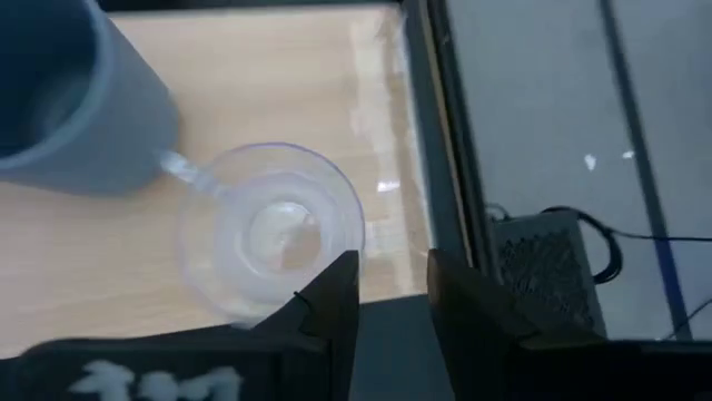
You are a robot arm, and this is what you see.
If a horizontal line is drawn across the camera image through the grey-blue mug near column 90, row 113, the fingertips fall below it.
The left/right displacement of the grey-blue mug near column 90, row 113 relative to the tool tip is 10.7 cm to the left.
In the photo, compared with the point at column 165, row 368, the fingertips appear higher.
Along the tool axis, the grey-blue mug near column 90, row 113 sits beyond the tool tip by 3.6 cm.
